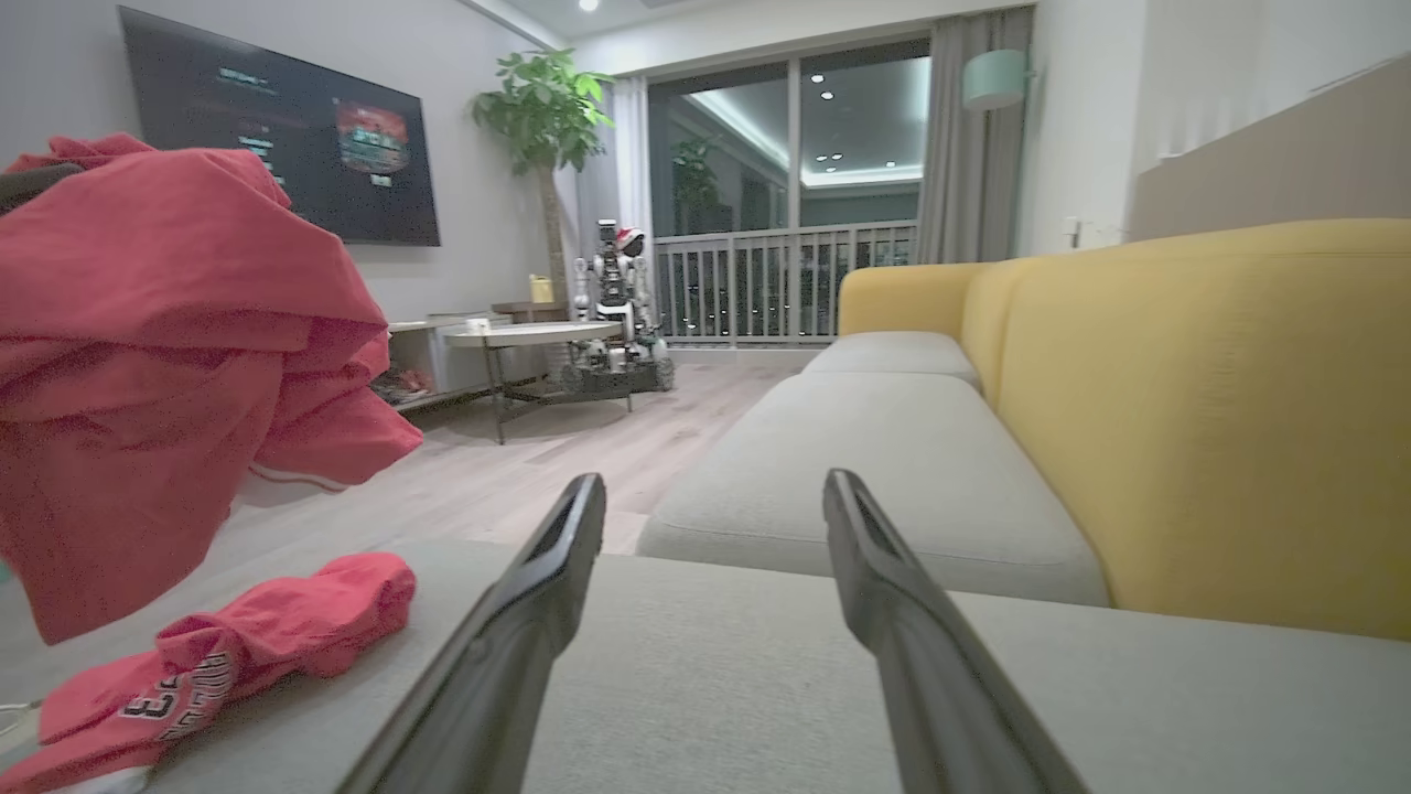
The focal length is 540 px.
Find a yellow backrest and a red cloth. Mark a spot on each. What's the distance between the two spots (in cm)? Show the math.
Yellow backrest: at (1207, 378), depth ≈ 48.2 cm
Red cloth: at (301, 624), depth ≈ 36.6 cm
Gap across the image ≈ 75.7 cm
Depth gap = 48.2 − 36.6 = 11.6 cm
Distance = √(gap across the image² + depth gap²) = √(75.7² + 11.6²) = 76.6 cm
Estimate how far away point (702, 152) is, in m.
4.168
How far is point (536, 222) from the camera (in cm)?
370.3
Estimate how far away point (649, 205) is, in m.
4.157
